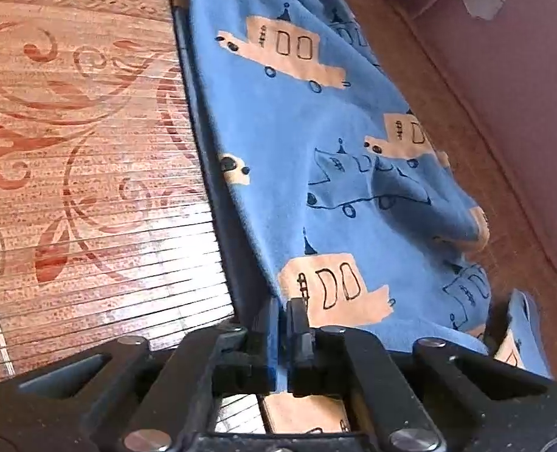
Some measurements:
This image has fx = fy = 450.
viewer distance to the spot at x=402, y=56	0.45 metres
viewer distance to the spot at x=279, y=130	0.23 metres
viewer distance to the spot at x=183, y=58	0.21 metres
viewer distance to the spot at x=132, y=174	0.17 metres
viewer distance to the spot at x=222, y=135	0.20 metres
viewer distance to the spot at x=377, y=33	0.44 metres
depth of the spot at x=461, y=277	0.27 metres
straight-line distance the spot at x=402, y=56 to the spot at x=377, y=33	0.04 metres
